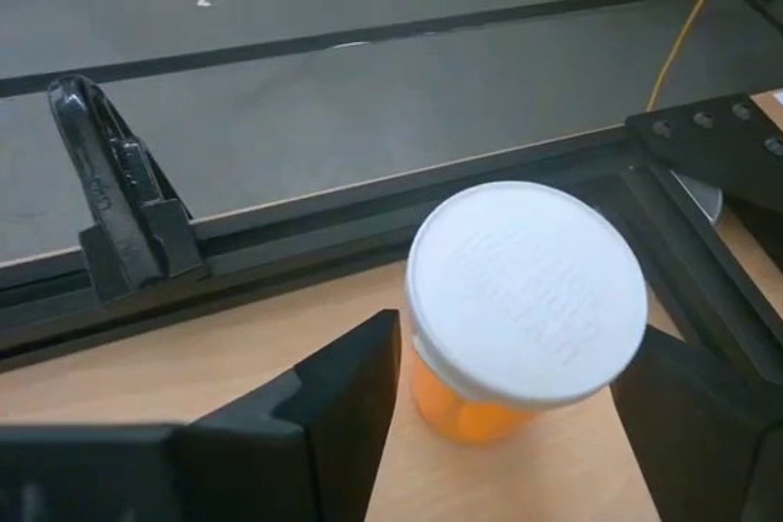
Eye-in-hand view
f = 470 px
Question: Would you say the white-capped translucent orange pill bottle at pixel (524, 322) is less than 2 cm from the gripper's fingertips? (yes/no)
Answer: no

